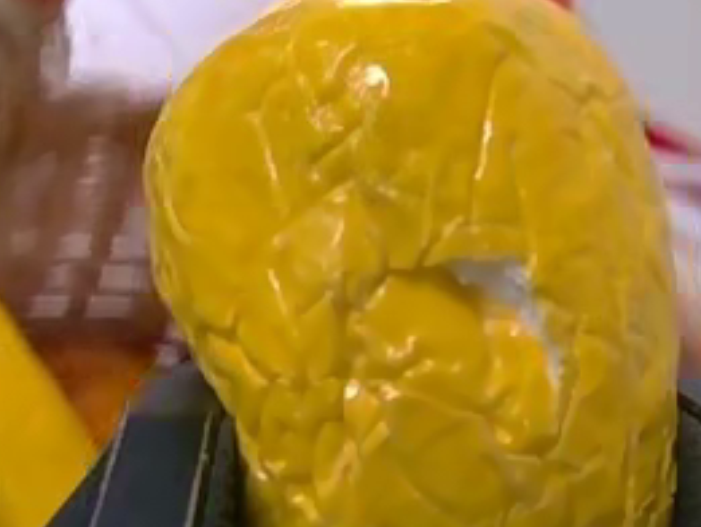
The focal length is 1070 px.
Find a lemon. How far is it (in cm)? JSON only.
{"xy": [409, 401], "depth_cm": 7.1}
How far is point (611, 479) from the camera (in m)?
0.074
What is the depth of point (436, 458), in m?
0.071
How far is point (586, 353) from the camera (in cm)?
7.3
